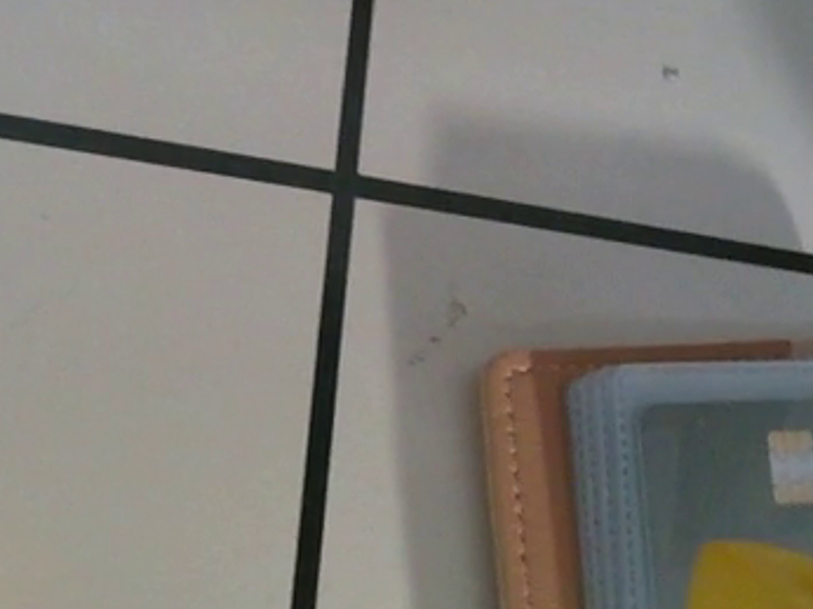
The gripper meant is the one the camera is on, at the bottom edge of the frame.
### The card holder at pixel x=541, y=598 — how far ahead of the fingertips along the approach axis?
~3.3 cm

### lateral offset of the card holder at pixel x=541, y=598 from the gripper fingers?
right 3.3 cm

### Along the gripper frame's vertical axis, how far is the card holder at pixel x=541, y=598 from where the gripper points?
down 3.7 cm

